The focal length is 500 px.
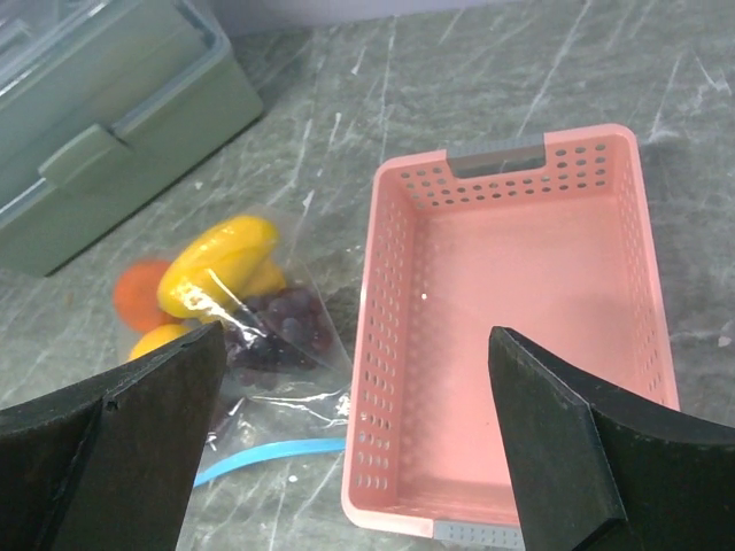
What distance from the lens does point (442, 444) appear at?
16.01 inches

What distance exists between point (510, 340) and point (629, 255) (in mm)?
316

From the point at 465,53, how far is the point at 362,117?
0.463 feet

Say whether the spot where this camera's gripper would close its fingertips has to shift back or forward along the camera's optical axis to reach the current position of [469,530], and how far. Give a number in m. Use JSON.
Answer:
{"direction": "forward", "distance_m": 0.153}

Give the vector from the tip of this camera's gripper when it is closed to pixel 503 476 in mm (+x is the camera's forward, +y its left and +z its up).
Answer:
(232, -108, -137)

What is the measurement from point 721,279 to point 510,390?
353 millimetres

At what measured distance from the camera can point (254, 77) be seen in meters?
0.707

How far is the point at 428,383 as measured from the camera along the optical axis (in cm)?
43.2

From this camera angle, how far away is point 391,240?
0.451m

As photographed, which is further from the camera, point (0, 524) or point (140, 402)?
point (140, 402)

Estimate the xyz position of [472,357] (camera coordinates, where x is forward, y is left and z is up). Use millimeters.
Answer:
(428, -91, -71)

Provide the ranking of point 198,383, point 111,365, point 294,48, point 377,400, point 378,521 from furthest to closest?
1. point 294,48
2. point 111,365
3. point 377,400
4. point 378,521
5. point 198,383

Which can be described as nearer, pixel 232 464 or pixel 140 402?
pixel 140 402

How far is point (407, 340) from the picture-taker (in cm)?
45.5

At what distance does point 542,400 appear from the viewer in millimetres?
99

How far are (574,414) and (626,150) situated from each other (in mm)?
351

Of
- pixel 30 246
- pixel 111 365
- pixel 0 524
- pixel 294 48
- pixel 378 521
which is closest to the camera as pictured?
pixel 0 524

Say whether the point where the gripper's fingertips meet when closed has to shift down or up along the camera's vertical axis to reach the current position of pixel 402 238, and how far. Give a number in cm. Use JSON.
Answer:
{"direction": "up", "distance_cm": 5.3}

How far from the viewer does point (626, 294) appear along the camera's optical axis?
15.79 inches

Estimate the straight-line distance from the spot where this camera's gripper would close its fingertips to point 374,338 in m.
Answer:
0.254

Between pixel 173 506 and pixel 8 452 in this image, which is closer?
pixel 8 452

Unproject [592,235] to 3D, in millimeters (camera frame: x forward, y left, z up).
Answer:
(431, -196, 35)

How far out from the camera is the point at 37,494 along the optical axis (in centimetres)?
6.8

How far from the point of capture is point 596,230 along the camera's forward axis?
0.431 meters

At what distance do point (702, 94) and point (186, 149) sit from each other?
0.571 metres

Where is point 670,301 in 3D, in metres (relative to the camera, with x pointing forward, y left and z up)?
(0.388, -0.240, -0.021)
